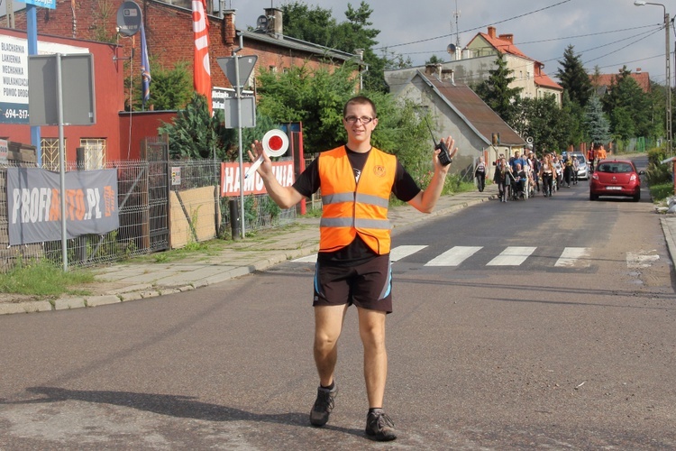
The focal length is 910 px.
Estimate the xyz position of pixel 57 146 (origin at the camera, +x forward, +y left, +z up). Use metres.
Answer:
(24.38, 7.50, 2.11)

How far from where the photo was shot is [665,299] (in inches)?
416

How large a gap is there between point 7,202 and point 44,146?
39.7 ft

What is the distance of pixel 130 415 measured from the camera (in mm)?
5609

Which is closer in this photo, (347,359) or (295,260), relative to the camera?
(347,359)

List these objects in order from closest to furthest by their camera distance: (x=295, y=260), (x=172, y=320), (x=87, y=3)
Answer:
(x=172, y=320) < (x=295, y=260) < (x=87, y=3)

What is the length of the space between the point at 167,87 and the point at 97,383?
32119 millimetres

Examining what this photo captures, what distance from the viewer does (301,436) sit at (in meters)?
5.11

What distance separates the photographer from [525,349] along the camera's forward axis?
764cm

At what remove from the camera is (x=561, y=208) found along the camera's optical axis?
2934 centimetres

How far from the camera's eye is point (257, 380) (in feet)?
21.5

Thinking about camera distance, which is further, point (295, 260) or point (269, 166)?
point (295, 260)

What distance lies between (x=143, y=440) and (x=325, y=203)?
1674 millimetres

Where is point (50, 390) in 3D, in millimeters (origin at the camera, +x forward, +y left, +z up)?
(6336, 2000, -1142)

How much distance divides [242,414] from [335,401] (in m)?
0.64

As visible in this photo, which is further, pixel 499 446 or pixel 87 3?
pixel 87 3

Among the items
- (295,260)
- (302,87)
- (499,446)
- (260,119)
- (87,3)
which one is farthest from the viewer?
(87,3)

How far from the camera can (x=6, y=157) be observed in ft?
42.0

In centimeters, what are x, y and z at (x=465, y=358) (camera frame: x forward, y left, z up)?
(729, -102, -106)

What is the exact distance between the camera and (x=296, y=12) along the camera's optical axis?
3147 inches

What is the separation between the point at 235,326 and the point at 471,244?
9496 millimetres

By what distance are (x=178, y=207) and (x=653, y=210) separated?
16.8 m

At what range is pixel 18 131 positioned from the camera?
2341 cm
